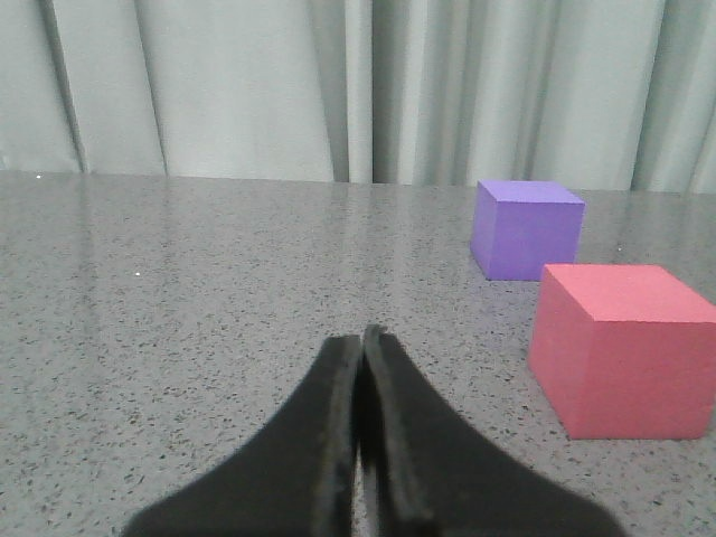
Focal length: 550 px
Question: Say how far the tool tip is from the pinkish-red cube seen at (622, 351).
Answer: The pinkish-red cube seen at (622, 351) is 16 cm away.

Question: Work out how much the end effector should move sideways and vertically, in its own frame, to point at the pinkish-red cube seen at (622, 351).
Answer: The in-plane displacement from the gripper axis to the pinkish-red cube seen at (622, 351) amounts to 11 cm right and 5 cm down.

